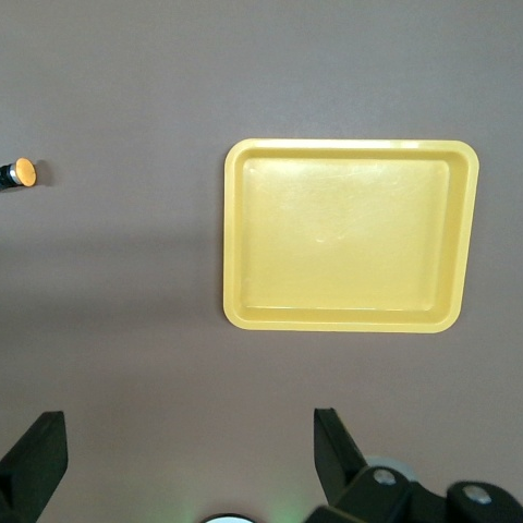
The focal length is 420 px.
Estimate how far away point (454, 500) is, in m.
0.095
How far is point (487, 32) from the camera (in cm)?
53.8
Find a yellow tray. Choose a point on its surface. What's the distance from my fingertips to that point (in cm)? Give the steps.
Where the fingertips would meet: at (190, 416), depth ≈ 16.4 cm
Yellow tray: at (348, 231), depth ≈ 59.7 cm
Forward = object depth − fingertip depth = 59.7 − 16.4 = 43.3 cm
Right of the fingertips ≈ 19.5 cm
Down from the fingertips ≈ -10.5 cm
Distance = √(forward² + right² + down²) = √(43.3² + 19.5² + (-10.5)²) = 48.6 cm
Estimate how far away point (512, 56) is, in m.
0.542
